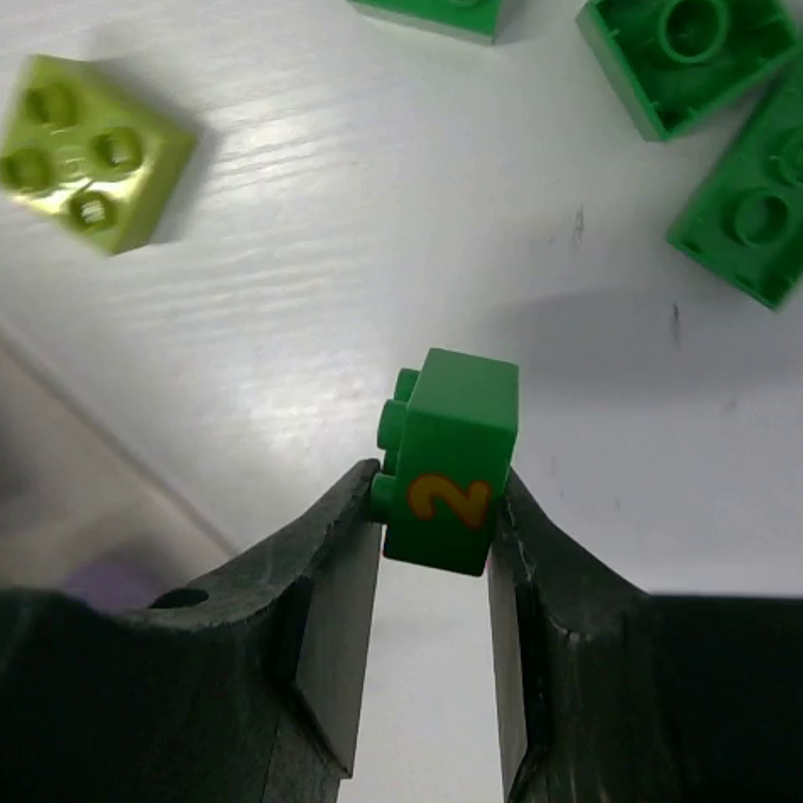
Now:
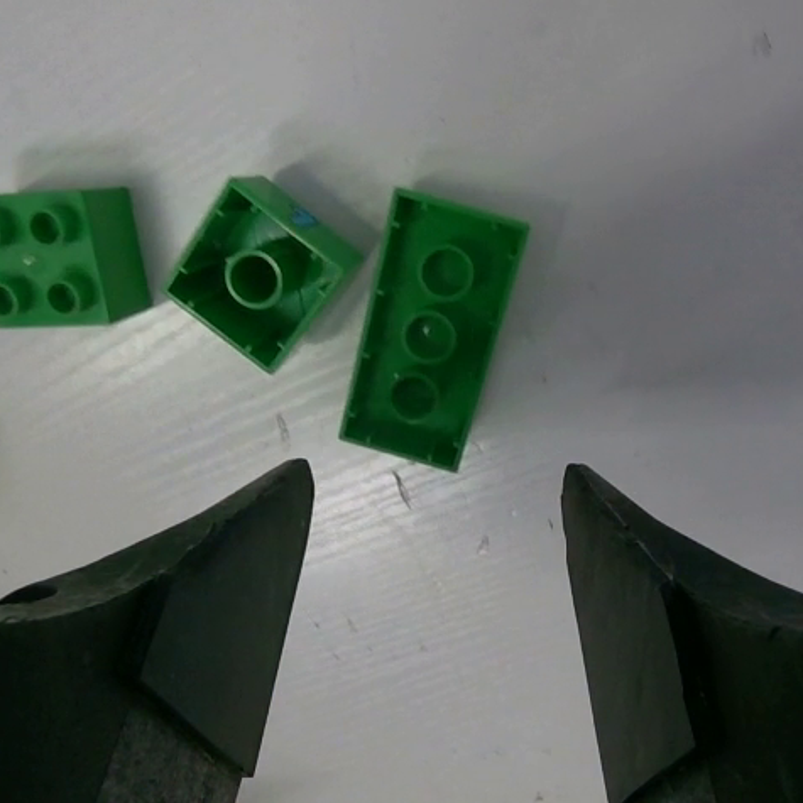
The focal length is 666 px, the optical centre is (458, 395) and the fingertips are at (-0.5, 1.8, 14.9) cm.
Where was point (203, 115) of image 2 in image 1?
out of view
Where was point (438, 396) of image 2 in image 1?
[790, 224]
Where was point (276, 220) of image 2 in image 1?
out of view
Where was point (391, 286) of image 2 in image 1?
out of view
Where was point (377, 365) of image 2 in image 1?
[745, 172]
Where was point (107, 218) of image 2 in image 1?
out of view
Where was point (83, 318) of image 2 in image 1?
[468, 18]
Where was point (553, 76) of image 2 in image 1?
out of view
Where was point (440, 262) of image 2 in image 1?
out of view
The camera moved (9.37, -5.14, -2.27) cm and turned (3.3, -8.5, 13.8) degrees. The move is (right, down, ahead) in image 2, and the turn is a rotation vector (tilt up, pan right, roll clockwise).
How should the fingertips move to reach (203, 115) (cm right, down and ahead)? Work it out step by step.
In image 1: out of view, so can't triangulate
Depth: about 15.8 cm
Right of the camera = (x - centre x) * depth / focal length = (203 - 458) * 15.8 / 666 = -6.0 cm
Down from the camera = (y - centre y) * depth / focal length = (115 - 395) * 15.8 / 666 = -6.6 cm
From the fingertips = (right, down, depth) - fingertips = (-6.0, -6.6, 15.8) - (-0.5, 1.8, 14.9) = (-5.5, -8.4, 0.9) cm
Would the fingertips close on that exact spot? no
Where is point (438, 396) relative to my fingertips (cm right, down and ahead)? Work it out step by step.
In image 1: (790, 224)
Lens distortion: small
Without the rotation = (790, 224) rotated by (-3.3, 8.5, -13.8) degrees = (865, 160)
Parallax in x = 865 - 438 = 427 px
Pixels from centre = 865 - 458 = 407 px
Depth = (focal length * move right - pixels from centre * move ahead) / parallax = (666 * 9.37 - 407 * (-2.27)) / 427 = (6240.42 - (-923.89)) / 427 = 7164.31 / 427 = 16.8 cm
Right of the camera = (x - centre x) * depth / focal length = (438 - 458) * 16.8 / 666 = -0.5 cm
Down from the camera = (y - centre y) * depth / focal length = (396 - 395) * 16.8 / 666 = 0.0 cm
From the fingertips = (right, down, depth) - fingertips = (-0.5, 0.0, 16.8) - (-0.5, 1.8, 14.9) = (0.0, -1.8, 1.9) cm
Would the fingertips close on that exact spot? no
